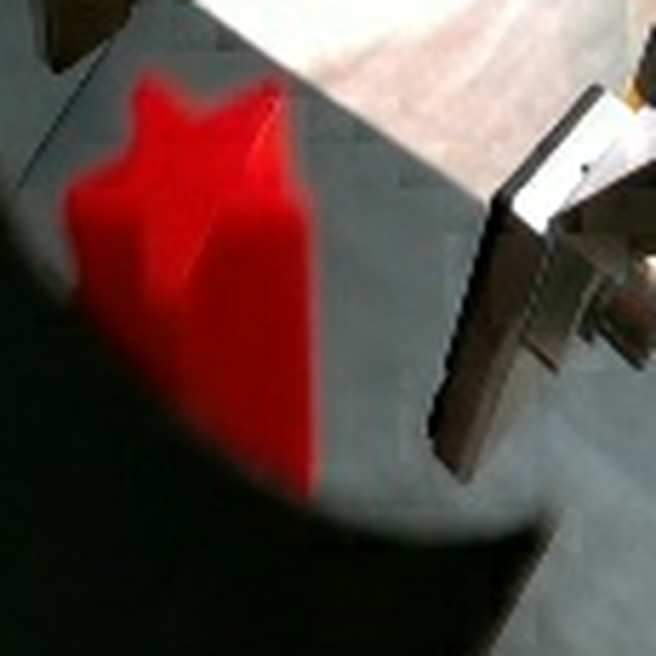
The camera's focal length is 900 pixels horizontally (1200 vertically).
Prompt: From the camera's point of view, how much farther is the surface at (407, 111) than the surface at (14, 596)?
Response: 47.9 cm

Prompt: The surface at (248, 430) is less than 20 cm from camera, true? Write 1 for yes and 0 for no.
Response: 1

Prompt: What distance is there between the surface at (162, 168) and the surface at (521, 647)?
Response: 25.0 cm

